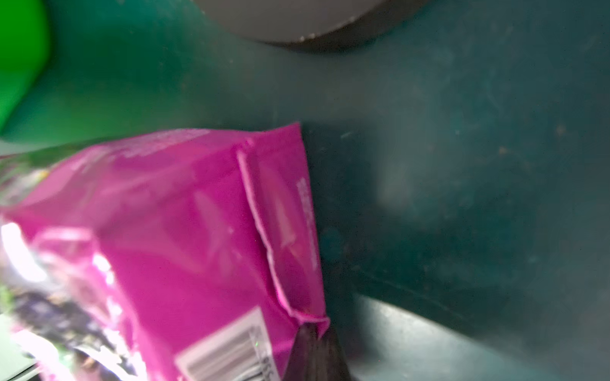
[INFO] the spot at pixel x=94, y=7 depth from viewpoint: 15.9 centimeters
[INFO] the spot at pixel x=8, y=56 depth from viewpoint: 17.3 centimeters
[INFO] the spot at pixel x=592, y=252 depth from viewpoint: 6.8 centimeters
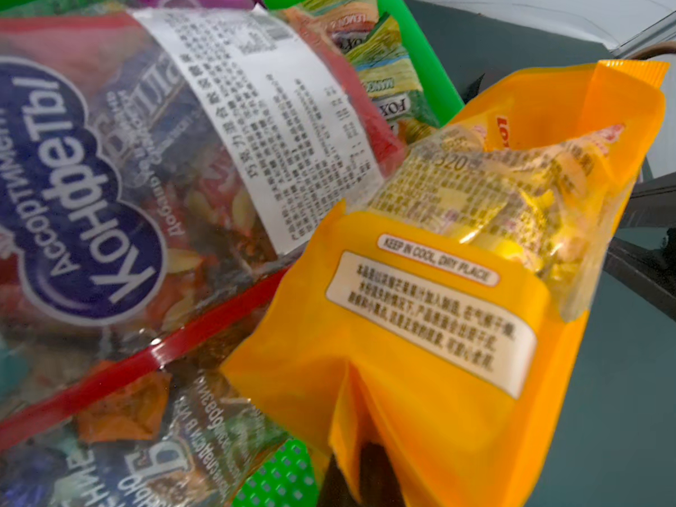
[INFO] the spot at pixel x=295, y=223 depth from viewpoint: 13.5 centimeters
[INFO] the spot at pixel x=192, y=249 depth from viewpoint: 12.1 centimeters
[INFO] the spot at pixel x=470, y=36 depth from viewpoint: 45.6 centimeters
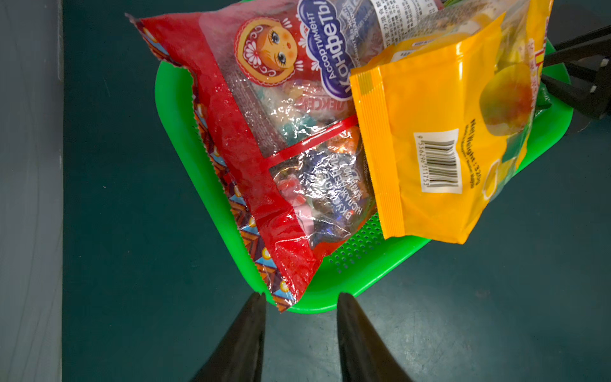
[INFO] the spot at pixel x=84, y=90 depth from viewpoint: 27.6 centimeters
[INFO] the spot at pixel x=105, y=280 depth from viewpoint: 24.8 centimeters
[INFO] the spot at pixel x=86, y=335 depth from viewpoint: 23.9 centimeters
